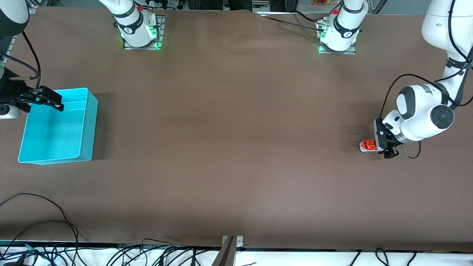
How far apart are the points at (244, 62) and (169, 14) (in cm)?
51.2
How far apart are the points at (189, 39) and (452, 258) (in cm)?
151.7
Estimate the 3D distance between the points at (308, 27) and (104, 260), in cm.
143.4
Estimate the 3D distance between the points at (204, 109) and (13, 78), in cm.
69.1
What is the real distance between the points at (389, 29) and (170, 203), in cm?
141.8
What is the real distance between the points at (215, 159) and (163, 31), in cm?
75.3
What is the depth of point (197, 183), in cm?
103.2
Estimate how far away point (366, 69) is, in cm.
121.1
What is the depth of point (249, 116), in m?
1.126
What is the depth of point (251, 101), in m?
1.151
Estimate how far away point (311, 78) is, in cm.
119.1
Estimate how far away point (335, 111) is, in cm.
113.8
